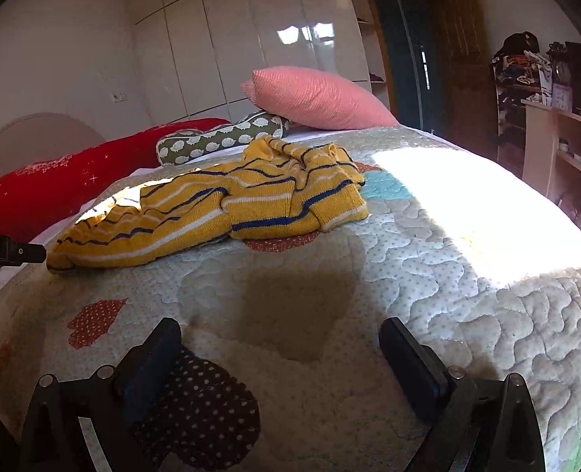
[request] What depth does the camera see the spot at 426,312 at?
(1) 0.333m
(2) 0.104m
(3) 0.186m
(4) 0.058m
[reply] (2) 0.104m
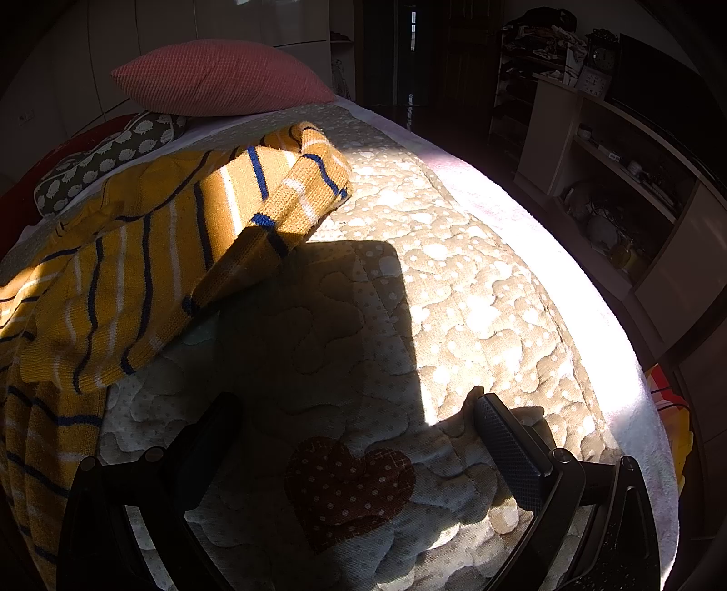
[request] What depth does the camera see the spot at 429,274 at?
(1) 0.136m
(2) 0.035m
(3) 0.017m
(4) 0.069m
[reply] (1) 0.136m
